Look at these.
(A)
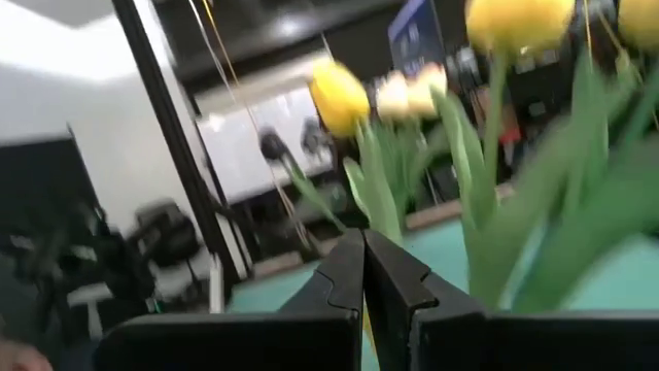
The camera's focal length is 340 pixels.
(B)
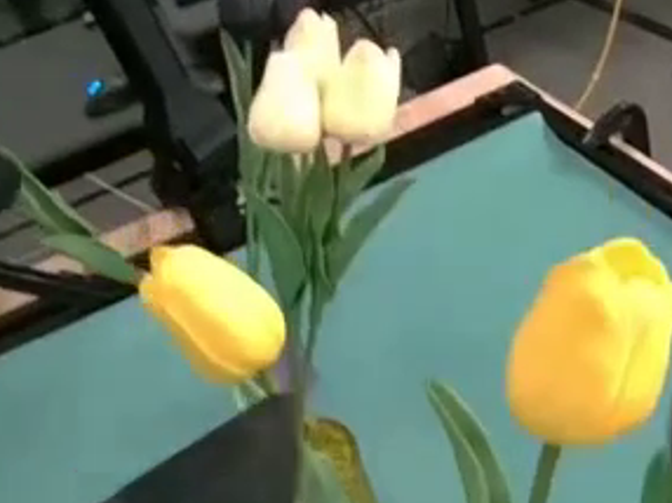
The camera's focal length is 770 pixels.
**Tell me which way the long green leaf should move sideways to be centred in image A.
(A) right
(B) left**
(B)

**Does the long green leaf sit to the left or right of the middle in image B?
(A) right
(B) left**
(B)

